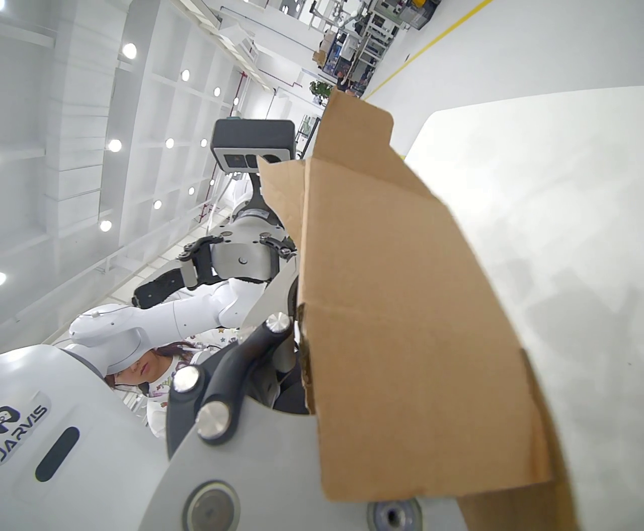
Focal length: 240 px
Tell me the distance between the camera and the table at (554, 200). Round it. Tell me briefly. It's 0.2 meters away.
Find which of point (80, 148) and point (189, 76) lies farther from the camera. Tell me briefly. Point (189, 76) lies farther out.
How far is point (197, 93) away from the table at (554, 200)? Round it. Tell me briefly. Roughly 6.7 meters.
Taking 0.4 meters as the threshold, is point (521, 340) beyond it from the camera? No.
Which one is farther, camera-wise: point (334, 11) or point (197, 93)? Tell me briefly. Point (197, 93) is the farther one.
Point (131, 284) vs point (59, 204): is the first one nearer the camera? No.
